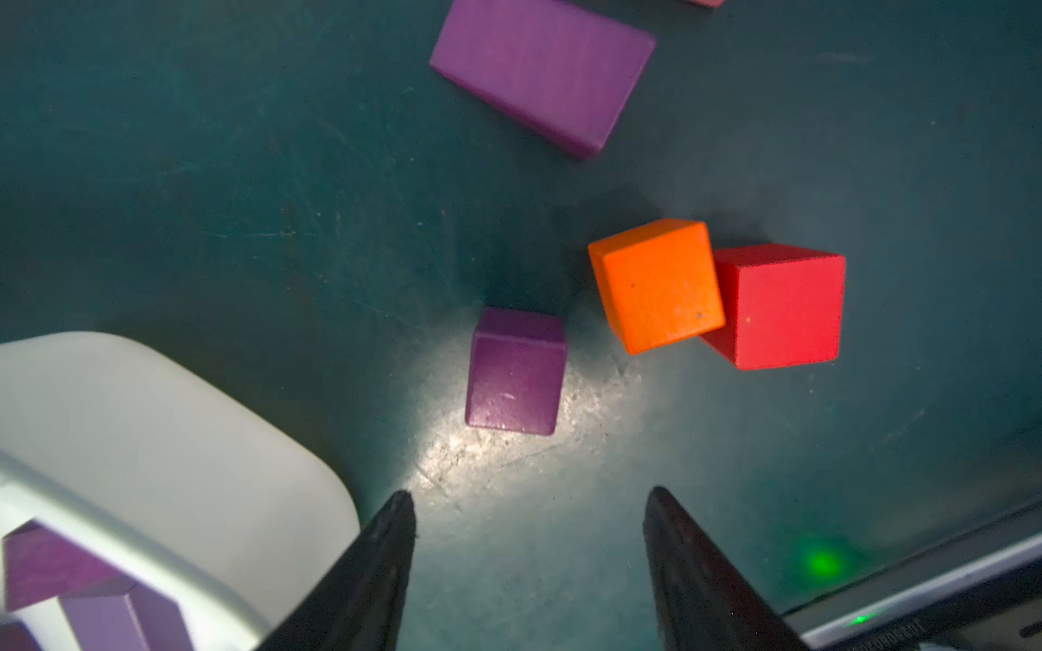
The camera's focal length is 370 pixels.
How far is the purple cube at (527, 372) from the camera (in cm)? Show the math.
True size ≈ 2.8 cm
Opposite edges: (470, 365), (563, 377)
Apparent size = √((563 − 470)² + (377 − 365)²) = 94 px
Depth = focal length × true size / apparent size = 370 × 2.8 / 94 = 11.0 cm
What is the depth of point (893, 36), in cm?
11.5
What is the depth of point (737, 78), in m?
0.12
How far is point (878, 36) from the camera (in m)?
0.12
